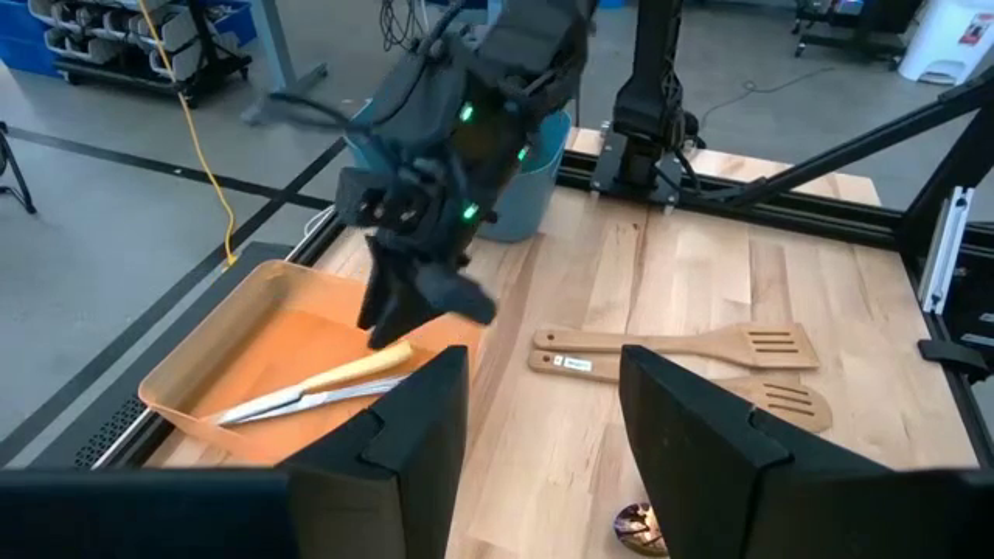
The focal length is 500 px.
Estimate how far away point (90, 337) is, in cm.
159.4
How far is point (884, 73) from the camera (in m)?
3.27
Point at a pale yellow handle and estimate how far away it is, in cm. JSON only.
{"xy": [375, 364], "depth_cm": 50.8}
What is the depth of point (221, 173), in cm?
225.3
